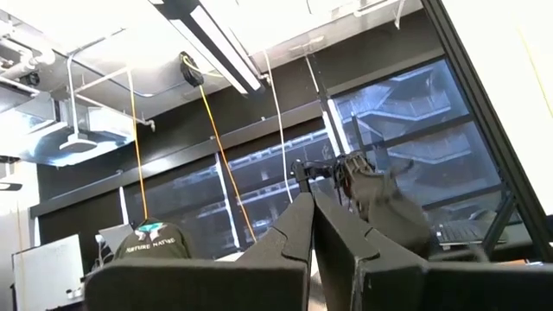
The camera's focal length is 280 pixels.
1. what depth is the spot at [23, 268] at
About 3481 millimetres
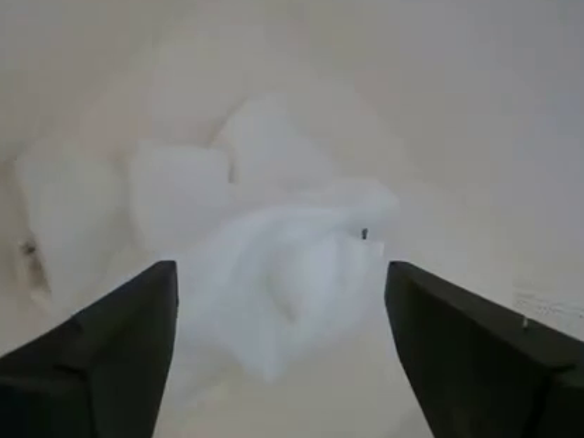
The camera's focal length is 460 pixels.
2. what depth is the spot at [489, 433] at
About 74 millimetres
